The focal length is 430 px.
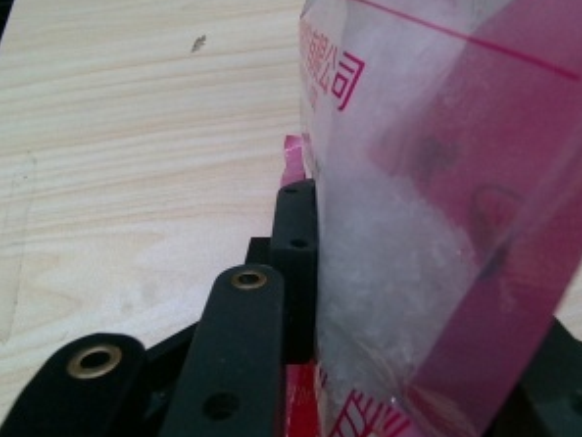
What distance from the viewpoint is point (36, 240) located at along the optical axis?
0.559 feet

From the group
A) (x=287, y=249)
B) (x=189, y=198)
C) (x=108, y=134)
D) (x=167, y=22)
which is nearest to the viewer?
(x=287, y=249)

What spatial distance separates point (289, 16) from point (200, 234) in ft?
0.490

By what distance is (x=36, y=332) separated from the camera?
14.9 cm

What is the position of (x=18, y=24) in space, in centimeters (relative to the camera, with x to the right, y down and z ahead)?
(-15.8, -11.3, 25.6)

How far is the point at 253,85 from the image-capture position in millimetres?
214

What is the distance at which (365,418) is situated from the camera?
0.228 feet

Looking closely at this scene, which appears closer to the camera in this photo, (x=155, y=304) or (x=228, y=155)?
(x=155, y=304)

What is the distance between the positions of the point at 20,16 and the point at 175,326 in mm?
229

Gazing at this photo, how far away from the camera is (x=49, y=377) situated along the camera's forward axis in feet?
0.193

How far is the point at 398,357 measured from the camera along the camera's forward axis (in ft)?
0.208

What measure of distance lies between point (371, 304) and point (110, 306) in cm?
11.4

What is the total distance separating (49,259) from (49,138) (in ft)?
0.219

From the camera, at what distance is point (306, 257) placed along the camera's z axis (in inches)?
3.31

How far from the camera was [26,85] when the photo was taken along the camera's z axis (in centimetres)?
22.4

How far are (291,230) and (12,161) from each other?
0.533 ft

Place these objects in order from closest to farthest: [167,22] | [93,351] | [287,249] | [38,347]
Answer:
[93,351] → [287,249] → [38,347] → [167,22]

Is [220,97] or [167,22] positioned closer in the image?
[220,97]

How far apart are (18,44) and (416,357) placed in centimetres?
27.6

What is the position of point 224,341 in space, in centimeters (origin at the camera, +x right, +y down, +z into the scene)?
(-1.0, 1.8, 6.3)

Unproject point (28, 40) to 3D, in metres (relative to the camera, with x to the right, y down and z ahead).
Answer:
(-0.147, -0.100, 0.247)

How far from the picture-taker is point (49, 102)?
8.47 inches

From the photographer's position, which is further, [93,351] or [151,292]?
[151,292]
